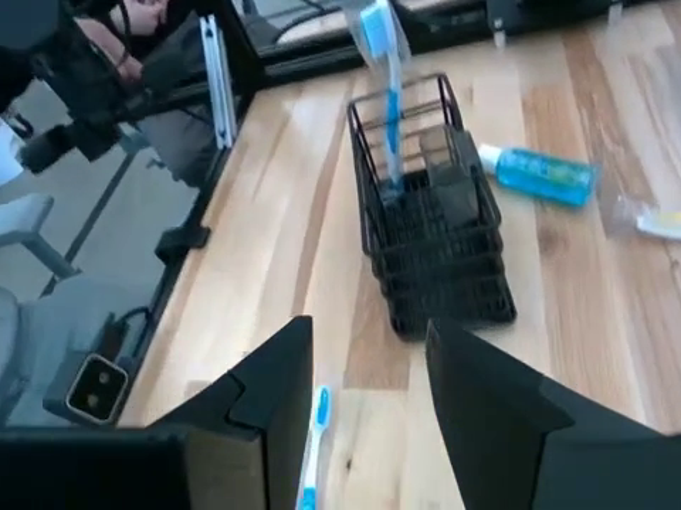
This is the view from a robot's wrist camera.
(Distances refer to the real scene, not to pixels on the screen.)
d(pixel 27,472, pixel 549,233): 35cm
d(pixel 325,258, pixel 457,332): 30cm
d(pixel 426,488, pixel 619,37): 45cm
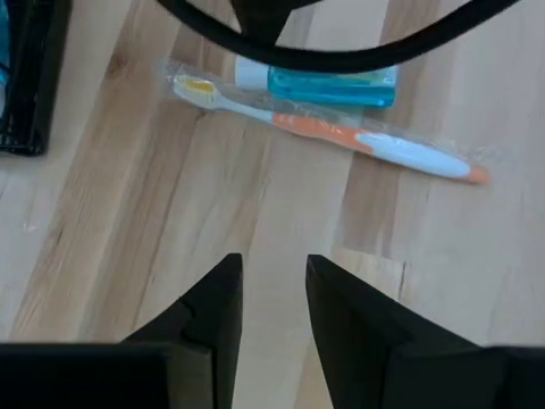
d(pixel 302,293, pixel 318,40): 16cm
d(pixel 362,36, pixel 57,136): 21cm
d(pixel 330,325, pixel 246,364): 13cm
